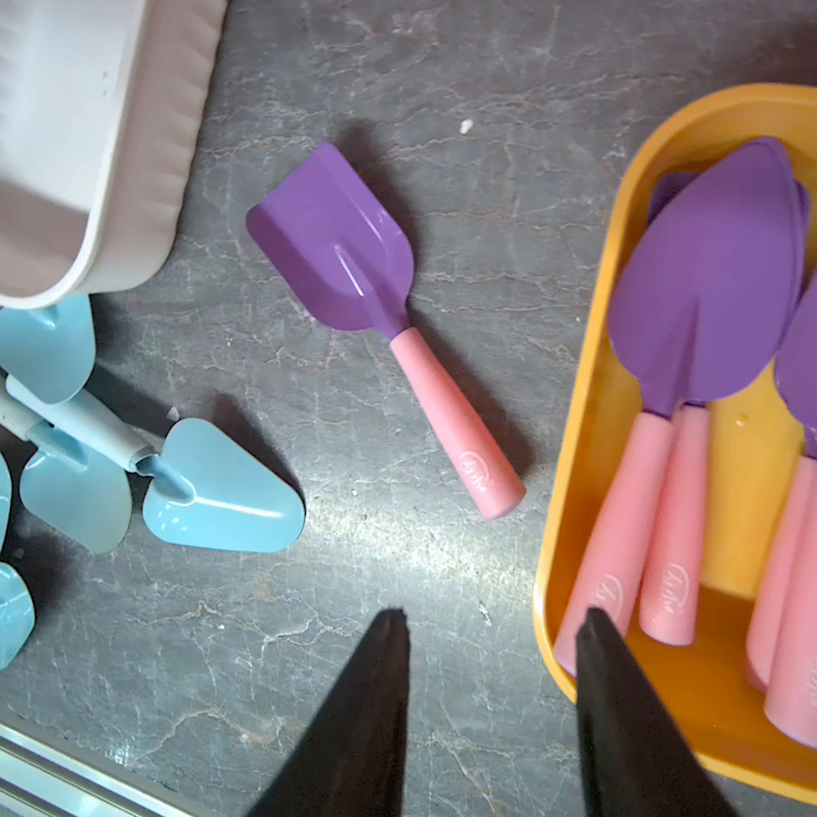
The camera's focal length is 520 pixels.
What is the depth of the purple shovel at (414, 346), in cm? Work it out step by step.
Physical size ~ 19.6 cm
Opposite edges: (284, 180), (520, 481)
Size in the image = sqrt((520 - 284)**2 + (481 - 180)**2) = 382 px
Depth = focal length * physical size / size in the image = 520 * 19.6 / 382 = 26.7 cm
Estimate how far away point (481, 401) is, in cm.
28.5
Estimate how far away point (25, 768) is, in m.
0.37
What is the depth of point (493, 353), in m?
0.28
